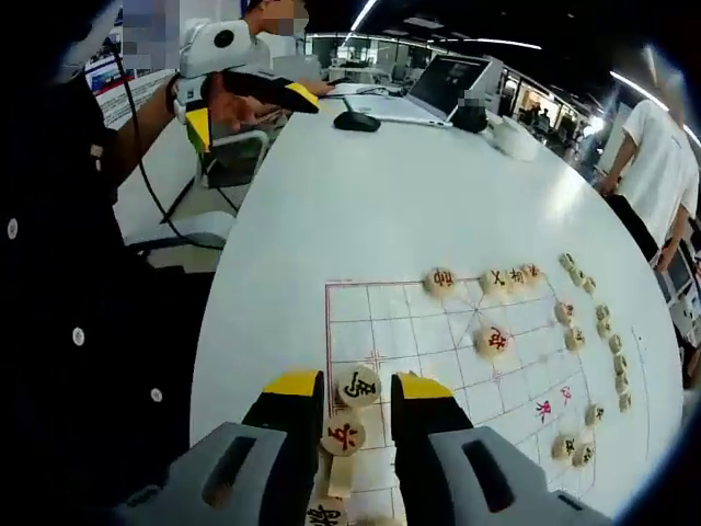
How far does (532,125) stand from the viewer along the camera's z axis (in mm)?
3401

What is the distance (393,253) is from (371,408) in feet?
0.44

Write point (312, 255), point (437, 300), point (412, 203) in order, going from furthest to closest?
1. point (412, 203)
2. point (312, 255)
3. point (437, 300)

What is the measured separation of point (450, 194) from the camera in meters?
0.29

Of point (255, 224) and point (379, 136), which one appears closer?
point (255, 224)

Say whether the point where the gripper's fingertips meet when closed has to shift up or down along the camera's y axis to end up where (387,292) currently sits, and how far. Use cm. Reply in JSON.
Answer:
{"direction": "up", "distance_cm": 3.4}

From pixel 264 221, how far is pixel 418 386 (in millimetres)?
212

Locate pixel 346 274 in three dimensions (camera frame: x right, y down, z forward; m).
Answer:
(-0.009, 0.008, 0.194)

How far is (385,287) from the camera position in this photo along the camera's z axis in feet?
0.62

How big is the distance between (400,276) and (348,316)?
2.28 inches

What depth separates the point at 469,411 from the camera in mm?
124

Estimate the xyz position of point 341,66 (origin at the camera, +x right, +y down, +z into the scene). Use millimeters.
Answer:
(-361, -4498, 3781)

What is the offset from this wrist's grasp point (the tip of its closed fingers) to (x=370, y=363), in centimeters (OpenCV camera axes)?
(-0.2, 1.1, 2.0)

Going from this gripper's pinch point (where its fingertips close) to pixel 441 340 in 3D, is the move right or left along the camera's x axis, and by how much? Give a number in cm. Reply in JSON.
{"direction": "right", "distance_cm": 5.3}

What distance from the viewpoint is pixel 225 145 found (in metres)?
0.62

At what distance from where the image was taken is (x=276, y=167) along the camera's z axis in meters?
0.31

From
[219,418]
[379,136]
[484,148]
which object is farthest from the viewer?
[484,148]

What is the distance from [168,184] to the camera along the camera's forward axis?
1.26 metres

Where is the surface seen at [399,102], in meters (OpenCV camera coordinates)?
(0.143, -0.554, 0.637)

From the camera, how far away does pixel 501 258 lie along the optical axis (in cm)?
22.1

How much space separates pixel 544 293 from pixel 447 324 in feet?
0.46

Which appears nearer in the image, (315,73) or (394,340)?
(394,340)

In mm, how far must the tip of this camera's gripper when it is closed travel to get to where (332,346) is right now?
39

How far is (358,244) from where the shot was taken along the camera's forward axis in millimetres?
216

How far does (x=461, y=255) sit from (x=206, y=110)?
0.27m

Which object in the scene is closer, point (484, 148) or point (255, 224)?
point (255, 224)

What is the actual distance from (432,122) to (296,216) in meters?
0.49
